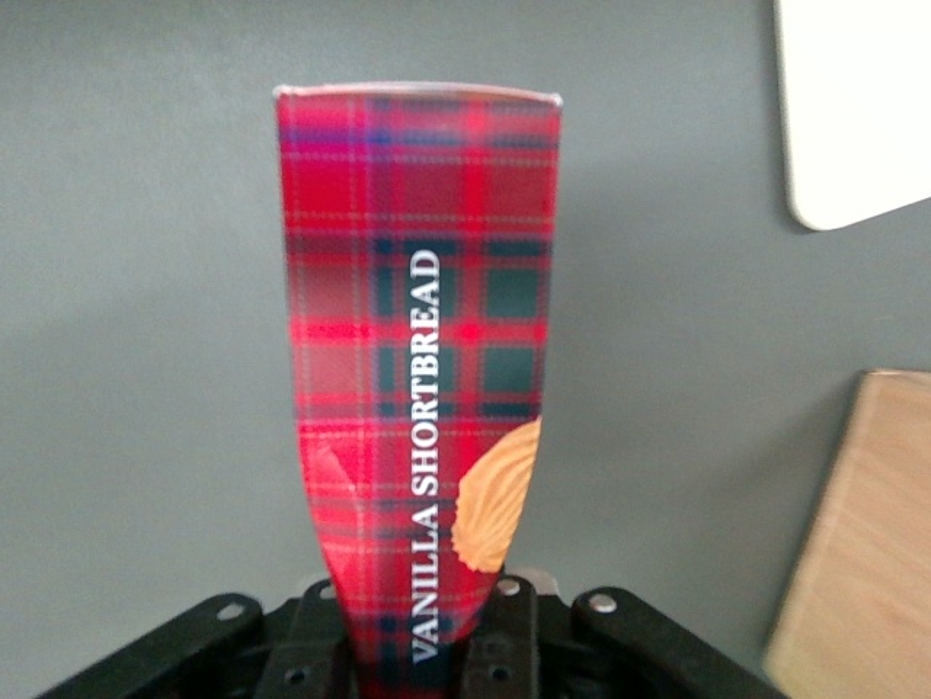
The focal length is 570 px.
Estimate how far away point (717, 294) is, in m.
0.47
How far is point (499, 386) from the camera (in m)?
0.09
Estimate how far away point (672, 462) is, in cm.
51.3
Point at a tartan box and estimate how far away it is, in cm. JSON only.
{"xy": [399, 174], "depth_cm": 7.9}
